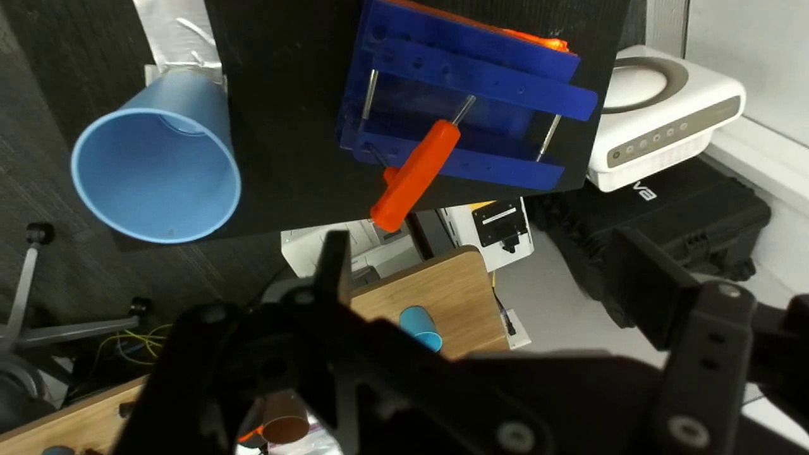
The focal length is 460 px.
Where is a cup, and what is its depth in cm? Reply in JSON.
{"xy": [153, 163], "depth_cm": 33.7}
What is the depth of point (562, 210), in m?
1.386
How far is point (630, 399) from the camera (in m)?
0.081
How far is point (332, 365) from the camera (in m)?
0.096
